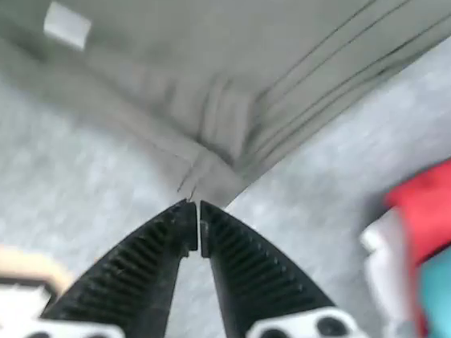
Does the small white tag fit in 30 mm of space side to side? (yes/no) Yes
